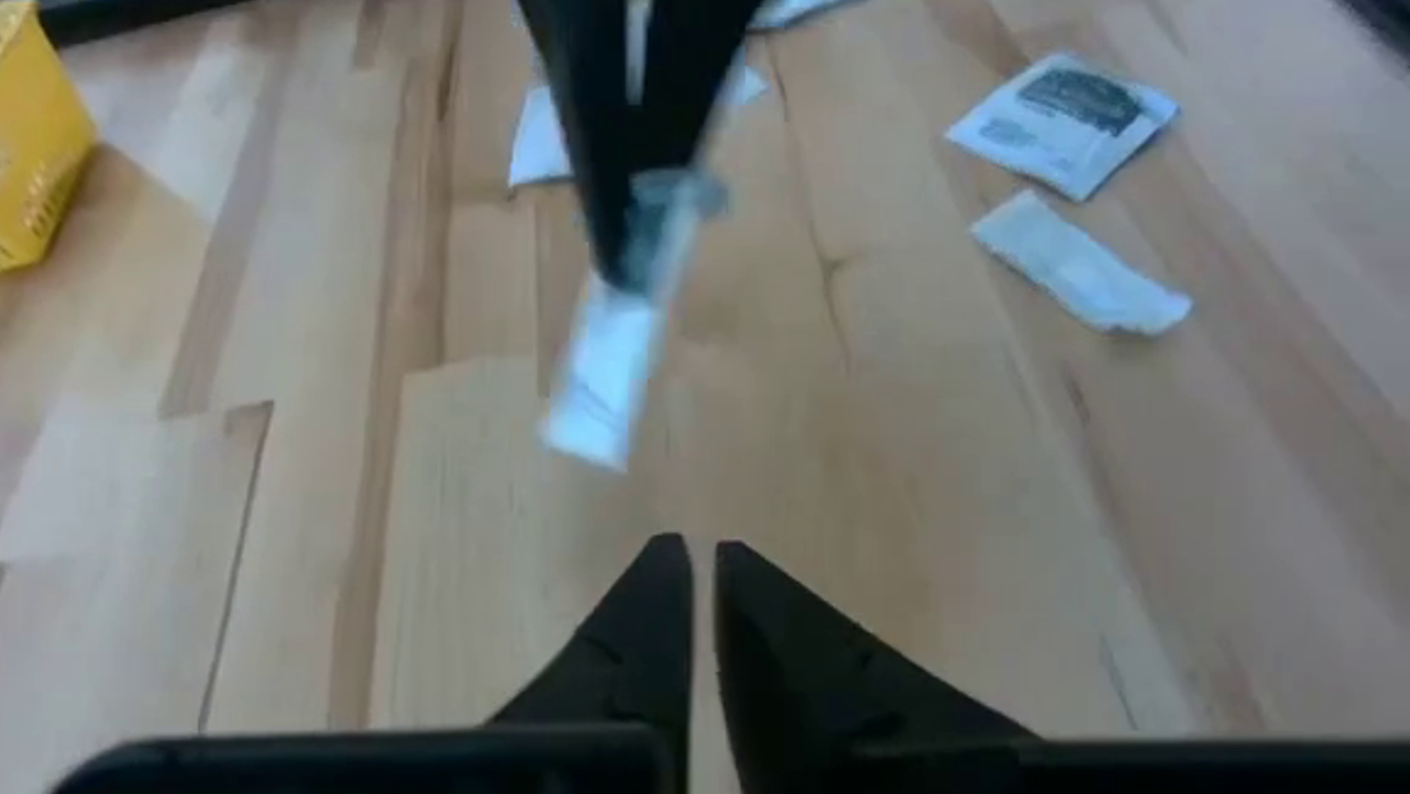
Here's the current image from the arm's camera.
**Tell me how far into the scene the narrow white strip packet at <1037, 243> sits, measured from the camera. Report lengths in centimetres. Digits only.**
22.6

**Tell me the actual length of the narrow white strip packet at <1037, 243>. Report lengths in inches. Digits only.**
2.3

